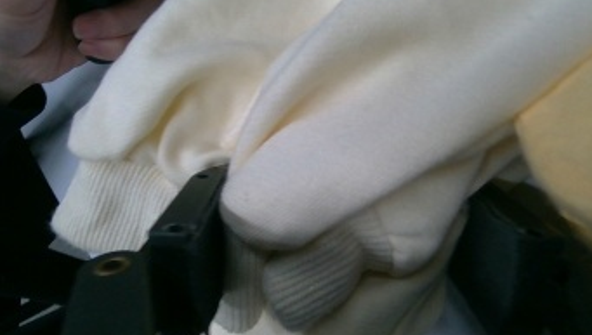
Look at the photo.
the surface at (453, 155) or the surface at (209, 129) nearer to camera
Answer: The surface at (453, 155), by the look of it.
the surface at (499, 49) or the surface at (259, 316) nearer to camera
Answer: The surface at (499, 49), by the look of it.
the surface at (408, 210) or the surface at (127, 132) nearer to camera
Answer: The surface at (408, 210), by the look of it.
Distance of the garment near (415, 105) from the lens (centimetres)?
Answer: That's 7.1 cm.
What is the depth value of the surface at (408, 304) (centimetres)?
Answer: That's 8.5 cm.
